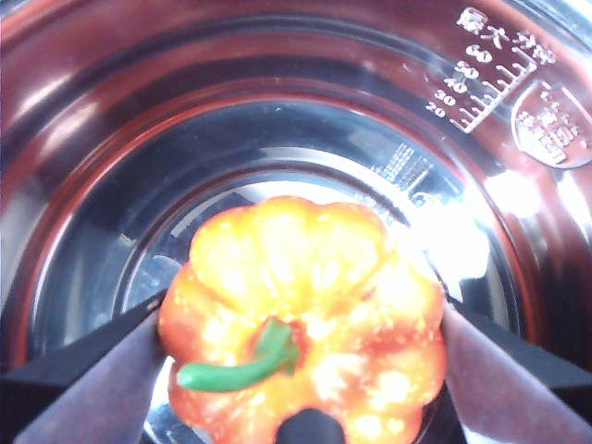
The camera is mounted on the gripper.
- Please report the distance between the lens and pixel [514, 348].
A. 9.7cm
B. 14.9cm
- A
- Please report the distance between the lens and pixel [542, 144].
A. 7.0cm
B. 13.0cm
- B
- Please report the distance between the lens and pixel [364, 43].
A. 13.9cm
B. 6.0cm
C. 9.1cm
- A
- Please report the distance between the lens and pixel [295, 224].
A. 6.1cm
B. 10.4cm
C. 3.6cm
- B
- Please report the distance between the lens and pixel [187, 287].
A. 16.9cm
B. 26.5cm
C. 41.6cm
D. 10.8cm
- D
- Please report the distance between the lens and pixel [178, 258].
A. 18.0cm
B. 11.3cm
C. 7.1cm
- A
